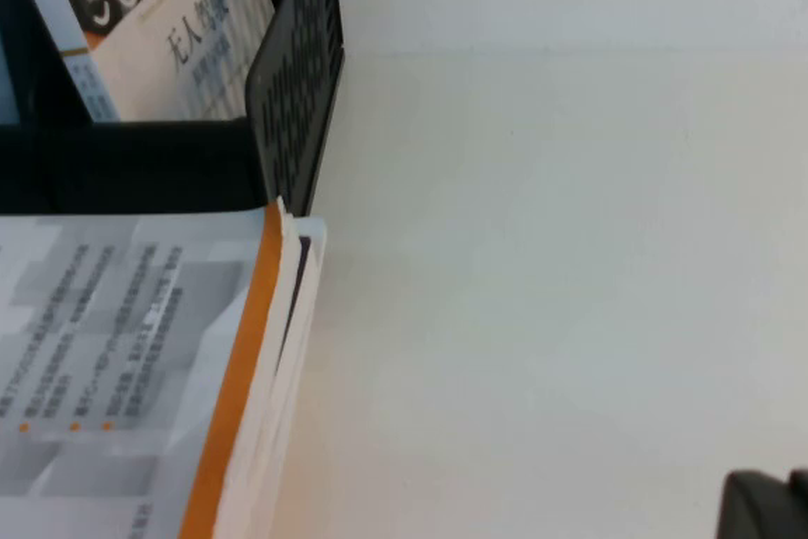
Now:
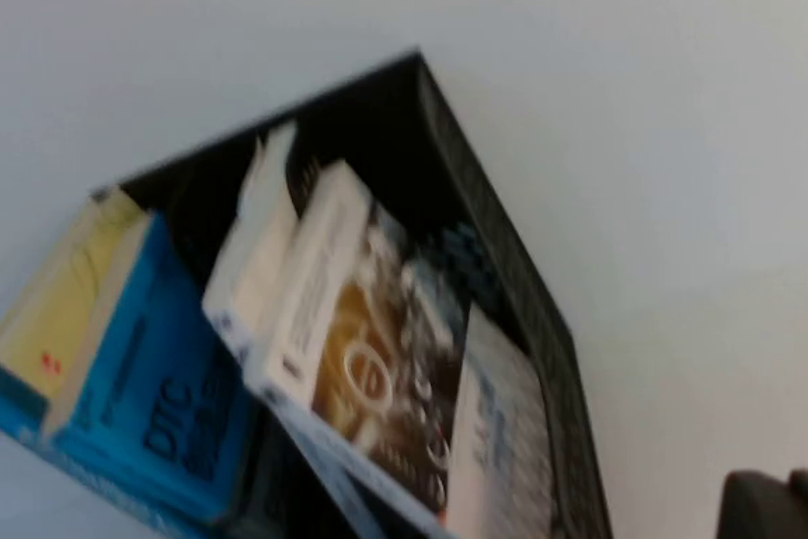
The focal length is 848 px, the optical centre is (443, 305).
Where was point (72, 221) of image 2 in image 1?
out of view
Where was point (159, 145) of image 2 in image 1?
out of view
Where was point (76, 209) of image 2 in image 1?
out of view
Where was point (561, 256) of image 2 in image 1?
out of view
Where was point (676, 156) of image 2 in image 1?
out of view
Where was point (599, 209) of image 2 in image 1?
out of view
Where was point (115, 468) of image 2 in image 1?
out of view
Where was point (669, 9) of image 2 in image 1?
out of view
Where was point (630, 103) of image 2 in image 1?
out of view
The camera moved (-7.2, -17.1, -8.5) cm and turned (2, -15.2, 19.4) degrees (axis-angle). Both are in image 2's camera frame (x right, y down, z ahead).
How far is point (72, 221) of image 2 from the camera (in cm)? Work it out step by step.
Same point in image 1: out of view, so can't triangulate
Depth by eye ≈ 57.6 cm
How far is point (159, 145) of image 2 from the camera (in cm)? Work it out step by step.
Same point in image 1: out of view, so can't triangulate
Depth by eye ≈ 53.8 cm
